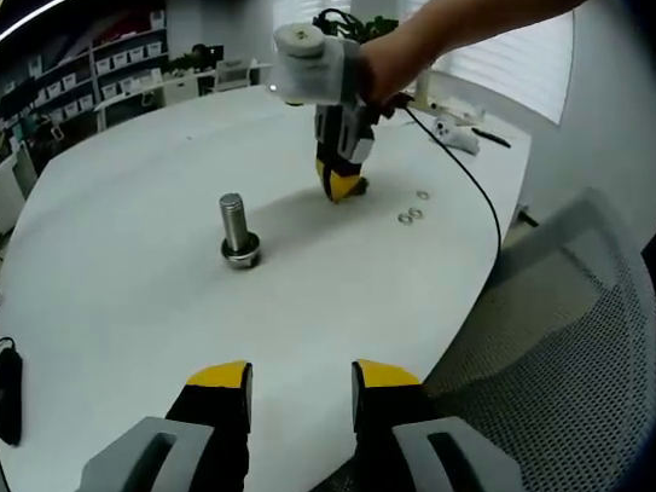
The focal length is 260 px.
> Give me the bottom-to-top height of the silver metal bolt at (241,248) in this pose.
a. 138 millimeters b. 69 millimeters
b
